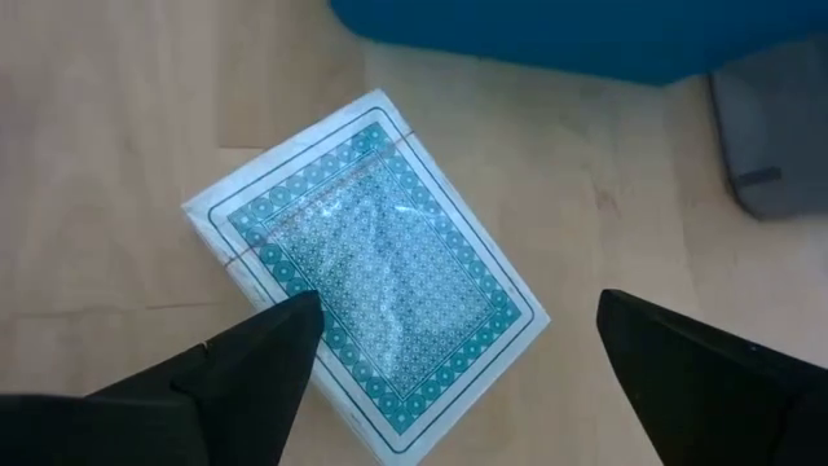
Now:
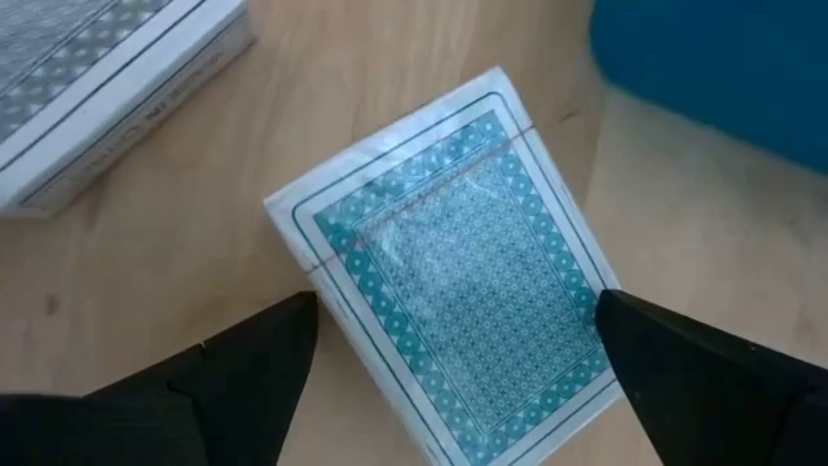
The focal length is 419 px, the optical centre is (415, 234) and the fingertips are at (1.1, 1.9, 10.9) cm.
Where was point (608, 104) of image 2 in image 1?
[367, 53]
